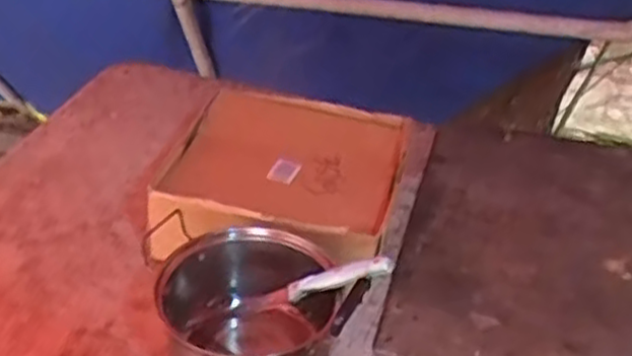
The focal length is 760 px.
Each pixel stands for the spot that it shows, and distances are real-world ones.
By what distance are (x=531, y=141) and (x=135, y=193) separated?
0.546 metres

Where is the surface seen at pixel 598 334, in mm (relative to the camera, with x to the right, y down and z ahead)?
(287, 159, 787)

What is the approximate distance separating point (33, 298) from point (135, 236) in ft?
0.450

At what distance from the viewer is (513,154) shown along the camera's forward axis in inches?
41.45

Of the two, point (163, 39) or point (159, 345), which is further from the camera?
point (163, 39)

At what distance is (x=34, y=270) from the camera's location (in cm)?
84.8

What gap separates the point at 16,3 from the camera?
167.6 cm

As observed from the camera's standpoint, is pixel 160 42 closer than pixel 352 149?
No

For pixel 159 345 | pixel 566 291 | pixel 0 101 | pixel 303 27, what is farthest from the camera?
pixel 0 101

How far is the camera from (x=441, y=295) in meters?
0.818

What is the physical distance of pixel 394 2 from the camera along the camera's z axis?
56.72 inches

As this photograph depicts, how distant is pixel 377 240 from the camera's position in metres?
0.787

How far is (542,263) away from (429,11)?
67.5 centimetres

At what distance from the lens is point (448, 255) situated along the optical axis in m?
0.887

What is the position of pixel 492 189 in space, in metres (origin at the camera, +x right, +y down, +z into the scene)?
(0.229, 0.015, 0.996)

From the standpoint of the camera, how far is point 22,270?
33.26 inches

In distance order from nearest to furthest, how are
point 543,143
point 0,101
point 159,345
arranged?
point 159,345, point 543,143, point 0,101

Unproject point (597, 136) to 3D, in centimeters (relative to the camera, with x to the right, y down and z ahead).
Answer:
(95.6, -14.2, 263.5)

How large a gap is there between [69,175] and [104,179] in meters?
0.047

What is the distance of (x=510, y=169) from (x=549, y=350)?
32.0cm

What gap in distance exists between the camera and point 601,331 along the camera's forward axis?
31.23 inches

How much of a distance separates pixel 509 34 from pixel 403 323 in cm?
84.7

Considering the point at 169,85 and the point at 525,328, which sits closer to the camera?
the point at 525,328
